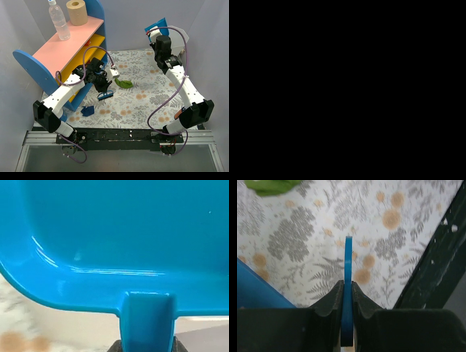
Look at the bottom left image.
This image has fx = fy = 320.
Of the two, the point at <8, 324> and the point at <227, 226>, which one is farther back?
=> the point at <8, 324>
The pan @ <159, 198> is less than 9 centimetres from camera, true? Yes or no?
=> no
Straight-line distance, the point at <39, 290> to the pan @ <159, 198>?
=> 5.9 centimetres
Estimate how far from the lens the point at <203, 251> is.
=> 13.1 centimetres
Report the depth value at the point at <161, 207>.
=> 12.9 centimetres
Please estimate how far the point at <161, 207> lies from the point at <135, 268>.
=> 2.7 centimetres
